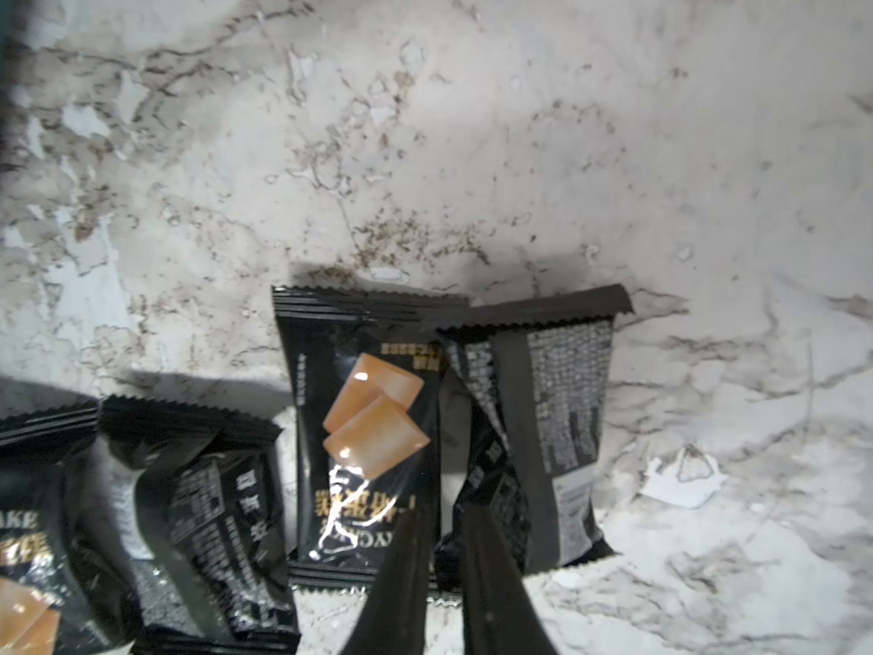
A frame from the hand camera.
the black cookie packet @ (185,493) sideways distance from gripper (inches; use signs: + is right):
-2.6
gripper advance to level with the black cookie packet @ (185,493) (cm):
1.0
